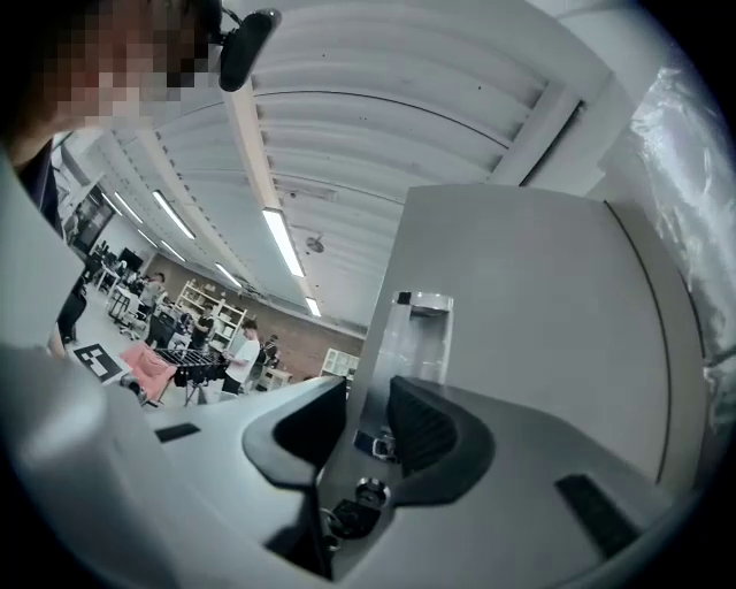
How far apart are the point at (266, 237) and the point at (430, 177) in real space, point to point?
about 8.0 ft
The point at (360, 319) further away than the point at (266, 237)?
yes
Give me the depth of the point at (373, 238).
about 6.2 ft
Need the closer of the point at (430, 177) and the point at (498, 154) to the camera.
the point at (498, 154)
